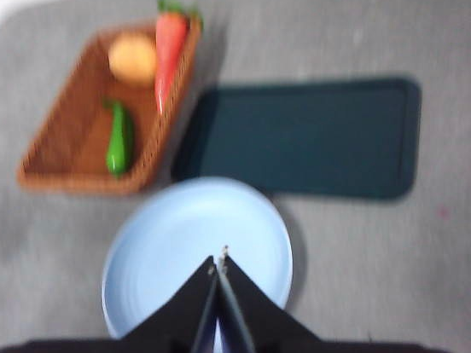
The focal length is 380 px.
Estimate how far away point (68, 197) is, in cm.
51.9
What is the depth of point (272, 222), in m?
0.377
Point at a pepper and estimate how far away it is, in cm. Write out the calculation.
Position in the image: (119, 141)
Endpoints: (109, 139), (133, 139)
Span in pixels = 133 - 109 = 24 px
Physical span: about 3.1 cm
Depth = focal length * physical span / span in pixels = 380 * 3.1 / 24 = 49.1 cm
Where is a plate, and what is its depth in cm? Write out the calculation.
Position in the image: (195, 235)
Endpoints: (103, 267), (288, 234)
Span in pixels = sqrt((288 - 103)^2 + (267 - 234)^2) = 188 px
Physical span: about 19.6 cm
Depth = focal length * physical span / span in pixels = 380 * 19.6 / 188 = 39.6 cm
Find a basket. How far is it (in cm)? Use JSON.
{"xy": [67, 170], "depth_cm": 53.1}
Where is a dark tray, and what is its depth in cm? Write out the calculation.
Position in the image: (305, 137)
Endpoints: (188, 125), (418, 140)
Span in pixels = sqrt((418 - 188)^2 + (140 - 125)^2) = 230 px
Physical span: about 26.6 cm
Depth = focal length * physical span / span in pixels = 380 * 26.6 / 230 = 43.9 cm
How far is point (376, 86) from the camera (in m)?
0.432
